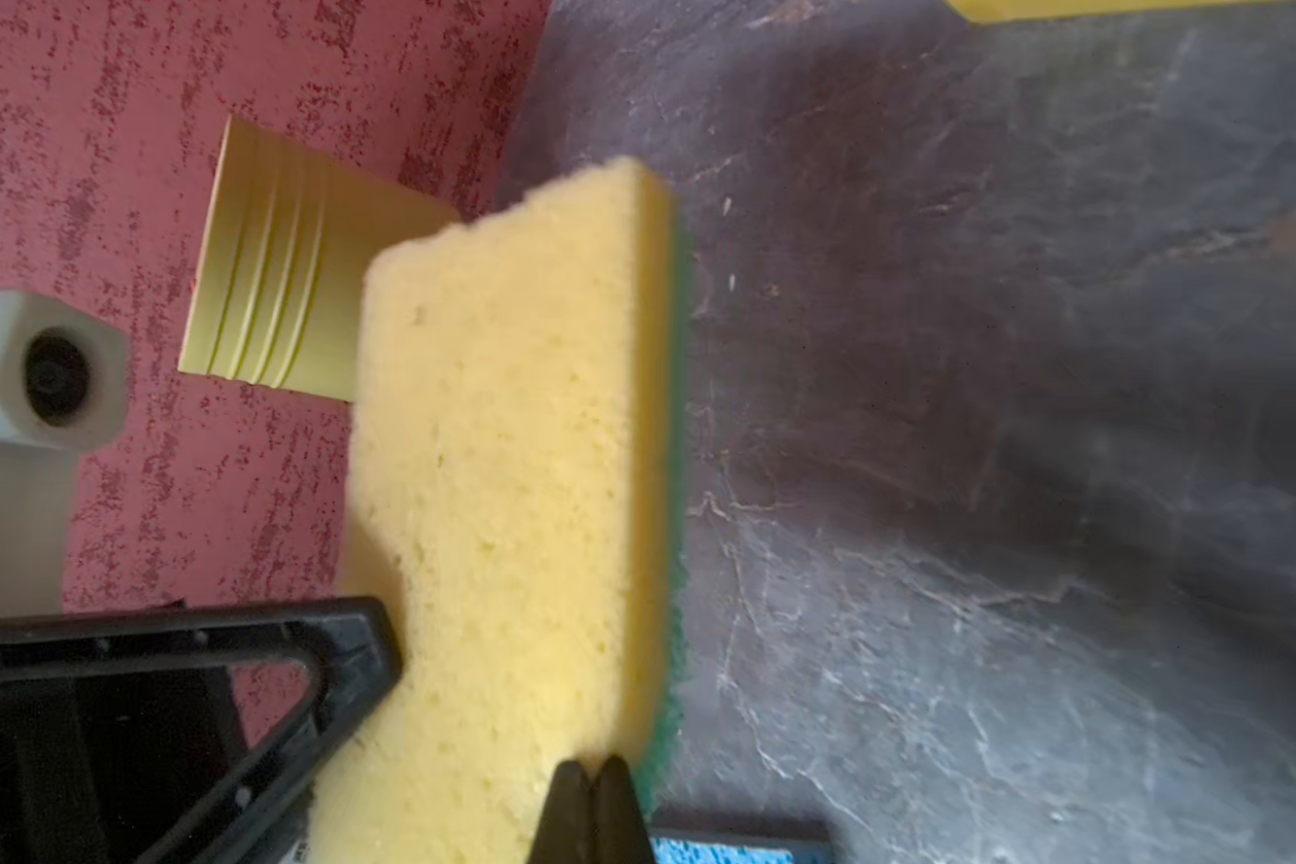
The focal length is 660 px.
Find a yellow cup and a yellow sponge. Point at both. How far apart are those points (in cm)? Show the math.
Yellow cup: at (303, 217), depth ≈ 28.3 cm
Yellow sponge: at (510, 533), depth ≈ 10.6 cm
Offset across the image ≈ 14.8 cm
Depth offset = 28.3 - 10.6 = 17.7 cm
Distance = sqrt(offset across the image^2 + depth offset^2) = sqrt(14.8^2 + 17.7^2) = 23.1 cm
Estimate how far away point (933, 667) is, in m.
0.153
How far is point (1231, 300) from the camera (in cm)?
12.0
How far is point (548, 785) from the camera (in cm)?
9.2
